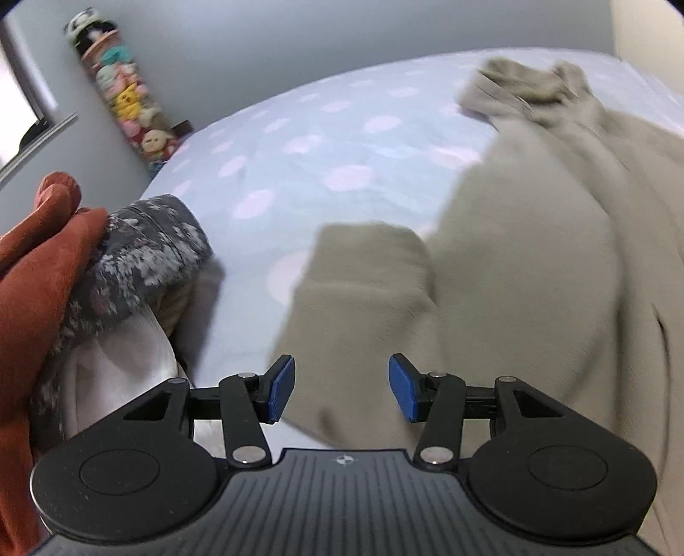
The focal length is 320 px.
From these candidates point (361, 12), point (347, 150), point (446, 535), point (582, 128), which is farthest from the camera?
point (361, 12)

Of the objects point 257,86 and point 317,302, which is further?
point 257,86

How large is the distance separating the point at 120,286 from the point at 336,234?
195 mm

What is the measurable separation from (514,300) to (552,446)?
19.2 cm

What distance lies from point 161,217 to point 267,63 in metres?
1.595

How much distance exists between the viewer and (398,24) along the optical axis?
1.215 meters

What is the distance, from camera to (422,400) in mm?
91

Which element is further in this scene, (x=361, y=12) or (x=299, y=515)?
(x=361, y=12)

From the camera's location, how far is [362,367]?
0.668 ft

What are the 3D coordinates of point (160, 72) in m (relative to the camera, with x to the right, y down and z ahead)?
(-1.086, -1.256, 1.338)

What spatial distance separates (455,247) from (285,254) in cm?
19.5

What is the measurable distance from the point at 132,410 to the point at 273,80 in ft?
6.085

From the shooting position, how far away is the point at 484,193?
11.21 inches

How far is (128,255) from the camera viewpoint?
239mm

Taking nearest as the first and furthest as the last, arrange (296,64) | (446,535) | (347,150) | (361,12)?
(446,535) → (347,150) → (361,12) → (296,64)

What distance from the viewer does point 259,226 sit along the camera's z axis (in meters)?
0.424

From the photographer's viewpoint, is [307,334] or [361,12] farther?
[361,12]

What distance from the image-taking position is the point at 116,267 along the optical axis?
22.5cm

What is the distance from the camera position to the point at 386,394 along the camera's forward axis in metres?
0.191

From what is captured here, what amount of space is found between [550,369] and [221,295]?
0.344m

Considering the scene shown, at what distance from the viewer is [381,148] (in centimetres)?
46.5

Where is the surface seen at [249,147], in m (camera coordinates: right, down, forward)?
(-0.210, -0.305, 0.645)

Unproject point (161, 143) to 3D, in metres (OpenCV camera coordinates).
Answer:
(-1.091, -0.833, 1.540)
